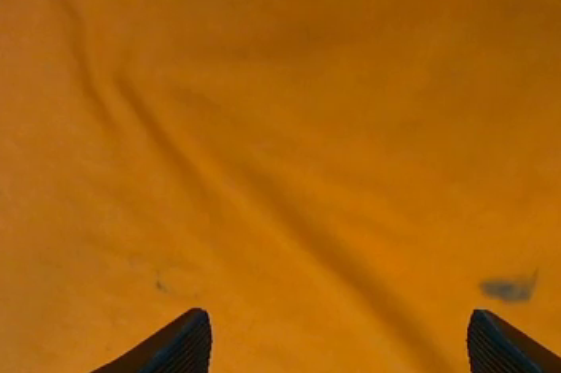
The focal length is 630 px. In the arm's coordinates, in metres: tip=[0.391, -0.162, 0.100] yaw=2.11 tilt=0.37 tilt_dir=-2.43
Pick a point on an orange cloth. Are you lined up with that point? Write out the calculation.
Orange cloth: pixel (344, 110)
Spot straight below the gripper: (355, 183)
Gap right in the image ≈ -0.003 m
Gap up in the image ≈ 0.028 m
Image right, in the arm's axes = (cos(yaw), sin(yaw)) = (cos(2.11), sin(2.11)) = (-0.513, 0.858)
Image up, in the arm's axes = (-sin(yaw), cos(yaw)) = (-0.858, -0.513)
Move = gap right * image right + gap up * image up = -0.003 * (-0.513, 0.858) + 0.028 * (-0.858, -0.513) = (-0.022, -0.017) m
Goal = tip + move = (0.391, -0.162) + (-0.022, -0.017) = (0.369, -0.179) m
Length of the move = sqrt((-0.022)^2 + (-0.017)^2) = 0.028 m
Lined up (within 0.02 m)? 0.028 >= 0.02, so no
